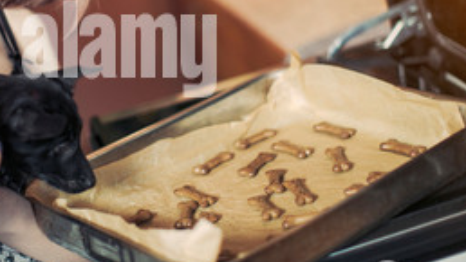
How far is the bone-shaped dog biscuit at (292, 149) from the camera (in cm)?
114.3
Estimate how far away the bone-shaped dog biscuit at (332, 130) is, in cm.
116.2
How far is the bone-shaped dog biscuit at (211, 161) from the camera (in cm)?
114.4
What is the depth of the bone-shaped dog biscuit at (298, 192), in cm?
104.2
